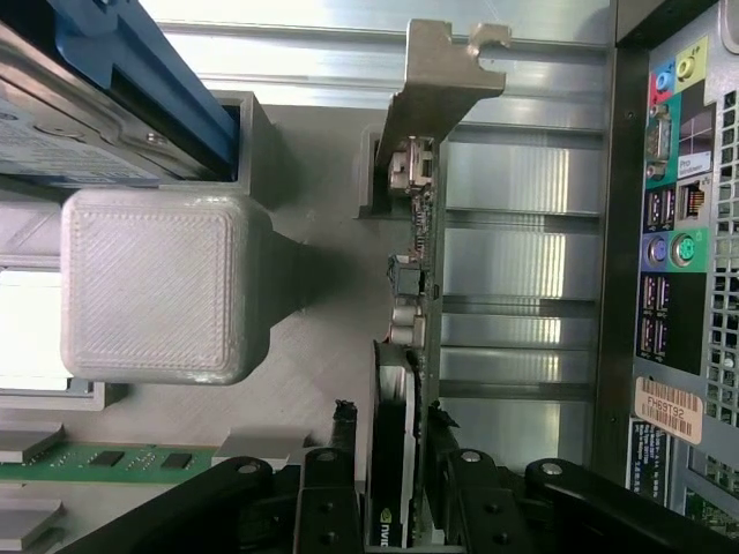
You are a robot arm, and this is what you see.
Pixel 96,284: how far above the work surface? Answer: 141 mm.
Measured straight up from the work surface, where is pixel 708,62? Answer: 51 mm.
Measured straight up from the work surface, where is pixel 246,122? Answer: 41 mm.
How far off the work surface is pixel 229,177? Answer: 38 mm.
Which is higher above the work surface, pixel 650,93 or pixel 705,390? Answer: Pixel 705,390.
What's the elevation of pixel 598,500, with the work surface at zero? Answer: 123 mm.
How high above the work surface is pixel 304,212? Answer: 0 mm.
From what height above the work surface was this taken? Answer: 208 mm.
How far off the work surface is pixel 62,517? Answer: 0 mm.
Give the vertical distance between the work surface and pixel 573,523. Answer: 120 mm.
